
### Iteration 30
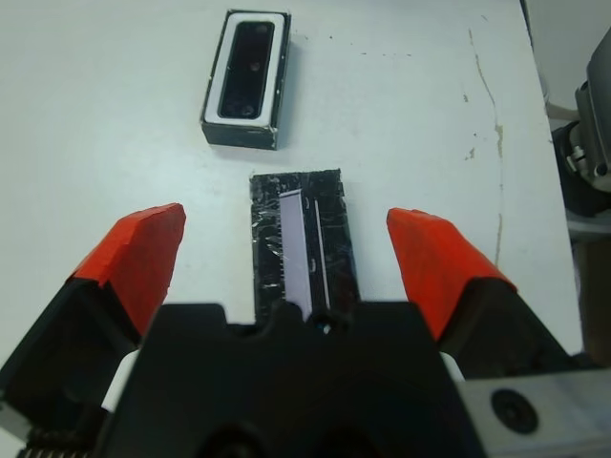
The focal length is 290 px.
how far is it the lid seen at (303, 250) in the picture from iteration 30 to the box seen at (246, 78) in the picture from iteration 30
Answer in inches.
5.1 inches
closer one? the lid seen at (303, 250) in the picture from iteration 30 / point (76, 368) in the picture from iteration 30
point (76, 368) in the picture from iteration 30

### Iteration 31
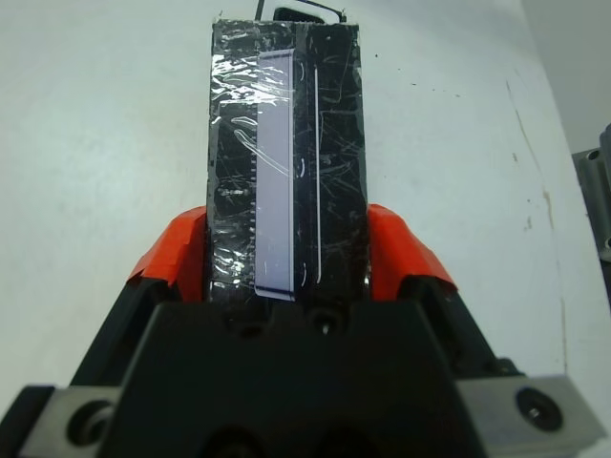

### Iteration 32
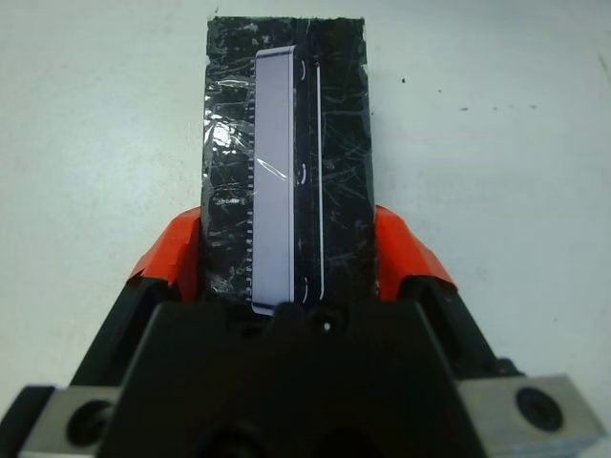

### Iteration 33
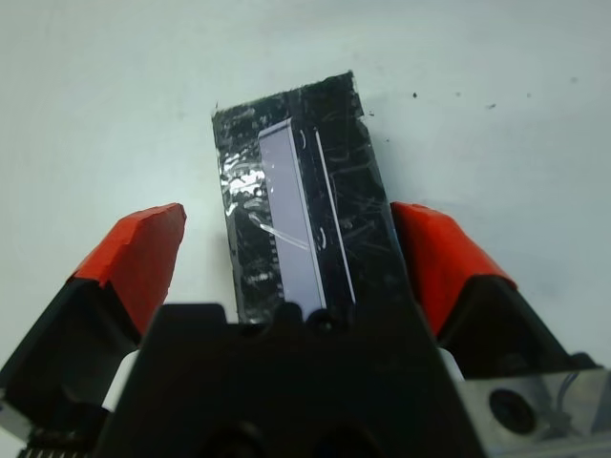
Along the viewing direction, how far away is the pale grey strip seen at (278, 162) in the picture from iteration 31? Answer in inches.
4.3 inches
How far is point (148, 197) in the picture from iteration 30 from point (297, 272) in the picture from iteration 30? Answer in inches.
4.5 inches
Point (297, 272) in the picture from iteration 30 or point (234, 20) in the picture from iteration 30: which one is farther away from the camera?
point (234, 20) in the picture from iteration 30
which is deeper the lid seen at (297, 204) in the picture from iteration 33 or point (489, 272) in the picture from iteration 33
the lid seen at (297, 204) in the picture from iteration 33
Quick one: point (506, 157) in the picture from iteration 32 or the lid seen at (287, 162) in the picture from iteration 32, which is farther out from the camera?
point (506, 157) in the picture from iteration 32
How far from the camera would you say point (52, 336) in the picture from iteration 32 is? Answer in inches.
4.0 inches
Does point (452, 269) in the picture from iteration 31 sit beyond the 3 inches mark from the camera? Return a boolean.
true
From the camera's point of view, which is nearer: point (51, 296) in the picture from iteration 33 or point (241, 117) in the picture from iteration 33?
point (241, 117) in the picture from iteration 33
